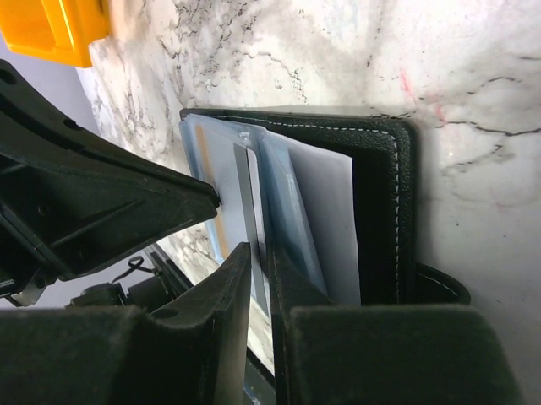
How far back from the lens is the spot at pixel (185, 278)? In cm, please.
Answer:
44.4
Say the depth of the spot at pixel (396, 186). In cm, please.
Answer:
8.4
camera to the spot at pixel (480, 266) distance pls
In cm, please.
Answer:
7.8
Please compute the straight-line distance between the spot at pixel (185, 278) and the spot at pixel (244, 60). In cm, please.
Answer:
36.6
